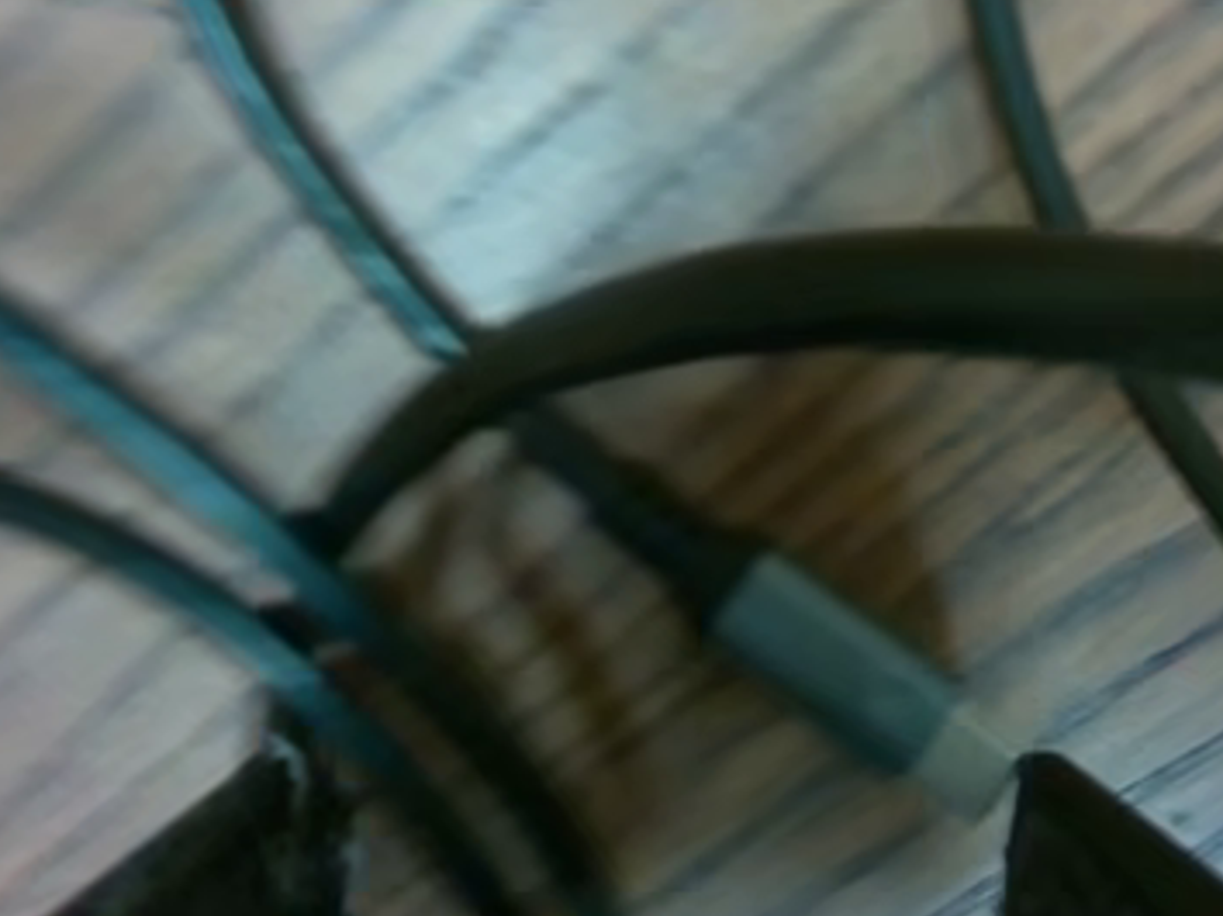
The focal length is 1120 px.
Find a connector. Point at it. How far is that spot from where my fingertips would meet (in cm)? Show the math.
Where the fingertips would meet: pixel (688, 814), depth ≈ 9.5 cm
Connector: pixel (882, 699), depth ≈ 10.4 cm
Forward = object depth − fingertip depth = 10.4 − 9.5 = 0.9 cm
Right of the fingertips ≈ 1.8 cm
Down from the fingertips ≈ -0.7 cm
Total distance = √(forward² + right² + down²) = √(0.9² + 1.8² + (-0.7)²) = 2.1 cm
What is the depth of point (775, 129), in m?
0.11
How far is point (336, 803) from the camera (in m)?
0.11
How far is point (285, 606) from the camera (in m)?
0.11
